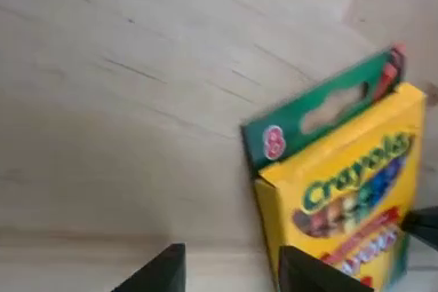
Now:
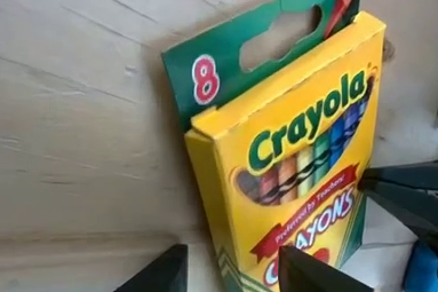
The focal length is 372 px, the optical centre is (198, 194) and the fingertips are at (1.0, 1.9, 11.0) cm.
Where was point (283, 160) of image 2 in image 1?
[331, 203]
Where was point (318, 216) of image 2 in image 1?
[363, 249]
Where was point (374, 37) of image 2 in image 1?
[414, 105]
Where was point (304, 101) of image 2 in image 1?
[351, 157]
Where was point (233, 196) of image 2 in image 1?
[289, 229]
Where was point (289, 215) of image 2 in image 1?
[336, 247]
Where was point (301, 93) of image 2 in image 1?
[348, 151]
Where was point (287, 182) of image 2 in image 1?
[335, 220]
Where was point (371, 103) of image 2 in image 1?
[411, 156]
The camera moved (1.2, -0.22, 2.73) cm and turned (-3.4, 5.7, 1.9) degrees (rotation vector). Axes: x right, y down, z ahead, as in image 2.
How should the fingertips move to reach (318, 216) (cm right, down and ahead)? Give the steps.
Match in image 1: (363, 249)
Lens distortion: small
With the camera's turn undone = (363, 249) rotated by (3.4, -5.7, -1.9) degrees = (321, 220)
Disparity in y = 220 - 216 = 4 px, too small to triangulate
Estimated depth ≈ 12.5 cm
Right of the camera = (x - centre x) * depth / focal length = (318 - 198) * 12.5 / 372 = 4.0 cm
Down from the camera = (y - centre y) * depth / focal length = (216 - 194) * 12.5 / 372 = 0.7 cm
Offset = (right, down, depth) - fingertips = (4.0, 0.7, 12.5) - (1.0, 1.9, 11.0) = (3.0, -1.2, 1.5) cm
Between the fingers? no
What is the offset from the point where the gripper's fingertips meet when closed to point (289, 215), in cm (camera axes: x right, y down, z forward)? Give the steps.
Match in image 1: (336, 247)
Lens distortion: small
With the camera's turn undone = (336, 247) rotated by (3.4, -5.7, -1.9) degrees = (296, 220)
Disparity in x = 296 - 289 = 7 px, too small to triangulate
Estimated depth ≈ 11.2 cm
Right of the camera = (x - centre x) * depth / focal length = (289 - 198) * 11.2 / 372 = 2.7 cm
Down from the camera = (y - centre y) * depth / focal length = (215 - 194) * 11.2 / 372 = 0.6 cm
Offset = (right, down, depth) - fingertips = (2.7, 0.6, 11.2) - (1.0, 1.9, 11.0) = (1.7, -1.3, 0.2) cm
Between the fingers? maybe
